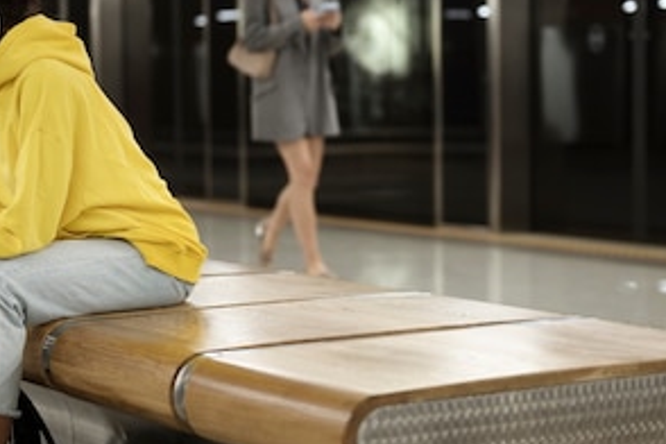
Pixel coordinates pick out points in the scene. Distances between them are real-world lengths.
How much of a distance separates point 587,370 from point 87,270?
4.77 feet

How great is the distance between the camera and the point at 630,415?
3659 millimetres

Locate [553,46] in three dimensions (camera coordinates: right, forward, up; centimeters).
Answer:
(156, 1322, 124)

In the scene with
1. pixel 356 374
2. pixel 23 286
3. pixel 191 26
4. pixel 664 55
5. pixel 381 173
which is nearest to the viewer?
pixel 356 374

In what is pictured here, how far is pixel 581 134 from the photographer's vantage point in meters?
13.1

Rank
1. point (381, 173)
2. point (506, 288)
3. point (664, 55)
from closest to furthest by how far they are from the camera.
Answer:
point (506, 288) < point (664, 55) < point (381, 173)

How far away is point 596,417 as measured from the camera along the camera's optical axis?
362 cm

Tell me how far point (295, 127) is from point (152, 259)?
18.1ft

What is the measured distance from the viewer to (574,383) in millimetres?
3584

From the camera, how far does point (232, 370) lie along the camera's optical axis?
375 centimetres

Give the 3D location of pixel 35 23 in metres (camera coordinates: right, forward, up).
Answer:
(-0.74, 4.72, 0.49)

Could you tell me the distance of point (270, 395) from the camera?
11.8 ft

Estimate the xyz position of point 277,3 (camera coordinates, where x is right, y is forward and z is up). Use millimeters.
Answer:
(-297, 10083, 1172)

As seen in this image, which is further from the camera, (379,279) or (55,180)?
(379,279)

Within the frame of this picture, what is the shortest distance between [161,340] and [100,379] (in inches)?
7.3

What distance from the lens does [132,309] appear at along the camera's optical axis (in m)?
4.69

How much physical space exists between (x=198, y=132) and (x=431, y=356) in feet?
46.6

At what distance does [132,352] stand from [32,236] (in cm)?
50

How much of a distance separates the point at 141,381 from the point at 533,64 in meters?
9.53

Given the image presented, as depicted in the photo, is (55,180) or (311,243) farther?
(311,243)

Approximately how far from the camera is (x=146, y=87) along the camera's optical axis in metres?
18.9

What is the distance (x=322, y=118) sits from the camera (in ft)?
33.7

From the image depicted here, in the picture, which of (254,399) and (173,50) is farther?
(173,50)
